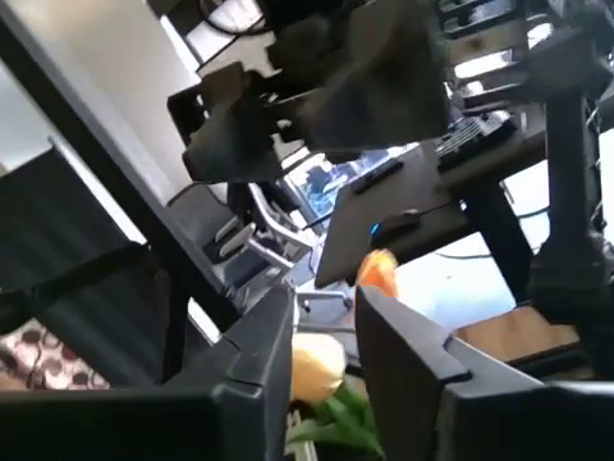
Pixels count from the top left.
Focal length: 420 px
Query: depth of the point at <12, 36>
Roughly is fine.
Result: The depth is 0.39 meters.
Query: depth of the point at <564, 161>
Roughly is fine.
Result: The depth is 0.43 meters.
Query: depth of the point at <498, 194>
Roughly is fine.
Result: The depth is 0.80 meters.
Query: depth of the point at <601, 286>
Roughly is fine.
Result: The depth is 0.40 meters.
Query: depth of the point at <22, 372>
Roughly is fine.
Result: The depth is 1.87 meters.
